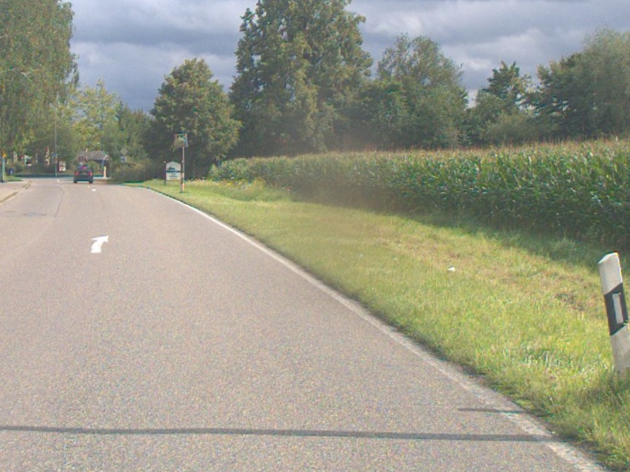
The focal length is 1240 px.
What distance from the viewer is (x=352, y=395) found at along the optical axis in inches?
338

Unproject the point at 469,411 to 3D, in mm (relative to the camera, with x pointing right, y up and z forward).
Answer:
(989, -1076, 8194)

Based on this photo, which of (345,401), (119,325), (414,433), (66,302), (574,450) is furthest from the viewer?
(66,302)

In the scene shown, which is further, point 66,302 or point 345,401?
point 66,302

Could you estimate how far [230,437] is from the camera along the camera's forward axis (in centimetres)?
712

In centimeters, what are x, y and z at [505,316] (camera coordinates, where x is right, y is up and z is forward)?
(185, -75, 1246)

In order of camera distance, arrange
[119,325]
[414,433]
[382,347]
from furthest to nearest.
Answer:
[119,325] → [382,347] → [414,433]

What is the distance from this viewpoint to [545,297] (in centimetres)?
1555

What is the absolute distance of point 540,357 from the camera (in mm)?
9885

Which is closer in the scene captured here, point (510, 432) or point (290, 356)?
point (510, 432)

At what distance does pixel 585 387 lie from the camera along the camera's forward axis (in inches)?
335

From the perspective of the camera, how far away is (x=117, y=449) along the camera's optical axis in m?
6.91

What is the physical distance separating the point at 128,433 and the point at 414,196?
33238 mm

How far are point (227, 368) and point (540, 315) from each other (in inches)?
177

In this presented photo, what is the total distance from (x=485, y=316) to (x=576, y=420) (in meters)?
5.05

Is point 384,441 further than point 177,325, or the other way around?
point 177,325

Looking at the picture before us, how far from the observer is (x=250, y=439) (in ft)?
23.1

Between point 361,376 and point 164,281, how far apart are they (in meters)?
7.88

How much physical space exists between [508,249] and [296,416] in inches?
667

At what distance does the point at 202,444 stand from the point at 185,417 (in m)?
0.84

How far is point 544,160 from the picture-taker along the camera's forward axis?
28.0 m

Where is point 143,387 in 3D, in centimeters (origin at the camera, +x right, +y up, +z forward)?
(-120, -101, 869)

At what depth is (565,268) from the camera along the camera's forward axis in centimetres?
2057
